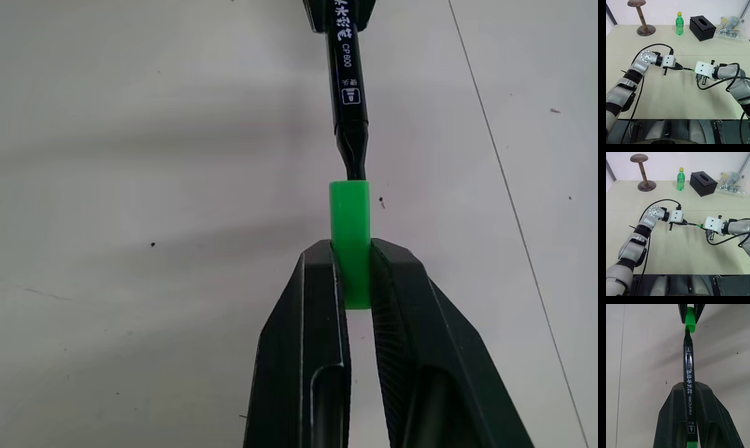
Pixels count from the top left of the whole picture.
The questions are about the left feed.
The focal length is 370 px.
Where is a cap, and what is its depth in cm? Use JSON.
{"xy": [350, 243], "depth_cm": 9.5}
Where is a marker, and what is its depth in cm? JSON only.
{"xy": [345, 83], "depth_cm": 12.1}
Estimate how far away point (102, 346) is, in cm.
13.5
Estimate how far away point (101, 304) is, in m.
0.138
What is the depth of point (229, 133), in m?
0.170
